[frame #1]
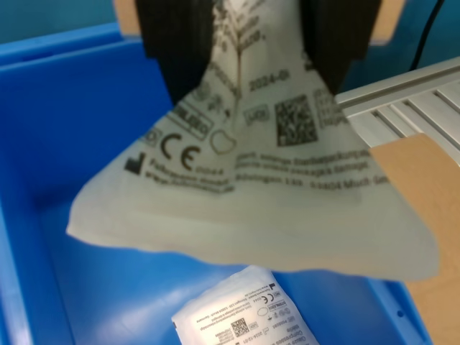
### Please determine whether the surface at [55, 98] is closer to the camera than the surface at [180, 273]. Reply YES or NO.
YES

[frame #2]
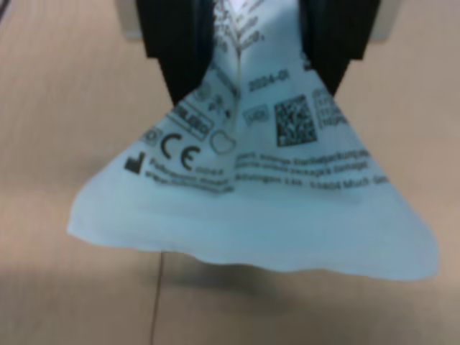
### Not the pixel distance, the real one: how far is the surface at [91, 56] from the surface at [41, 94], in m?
0.025 m

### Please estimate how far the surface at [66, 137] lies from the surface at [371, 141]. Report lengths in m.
0.102 m

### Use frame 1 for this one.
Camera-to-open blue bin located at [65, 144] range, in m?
0.281 m

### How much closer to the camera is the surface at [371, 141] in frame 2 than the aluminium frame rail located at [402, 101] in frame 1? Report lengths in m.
0.312 m

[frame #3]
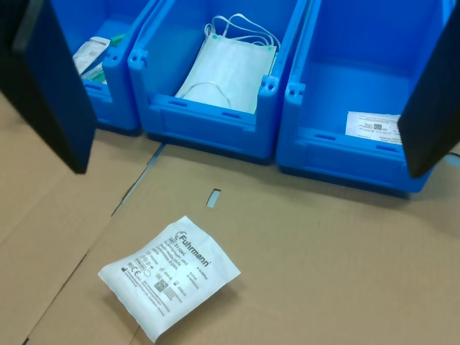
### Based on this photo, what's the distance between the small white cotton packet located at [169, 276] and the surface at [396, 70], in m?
0.420 m

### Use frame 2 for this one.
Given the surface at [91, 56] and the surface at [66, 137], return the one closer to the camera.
the surface at [66, 137]

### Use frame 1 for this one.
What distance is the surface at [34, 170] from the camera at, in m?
0.283 m

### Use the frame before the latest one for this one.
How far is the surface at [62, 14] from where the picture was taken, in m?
0.184 m

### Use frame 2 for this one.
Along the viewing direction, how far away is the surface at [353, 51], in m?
0.096 m

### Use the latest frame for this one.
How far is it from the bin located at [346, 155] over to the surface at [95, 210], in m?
0.248 m

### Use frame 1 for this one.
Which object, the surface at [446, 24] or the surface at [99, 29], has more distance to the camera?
the surface at [446, 24]

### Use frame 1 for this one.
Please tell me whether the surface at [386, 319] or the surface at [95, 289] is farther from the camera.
the surface at [95, 289]

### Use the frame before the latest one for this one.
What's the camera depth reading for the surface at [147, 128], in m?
0.151 m

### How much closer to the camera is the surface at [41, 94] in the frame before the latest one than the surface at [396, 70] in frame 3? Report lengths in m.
0.431 m

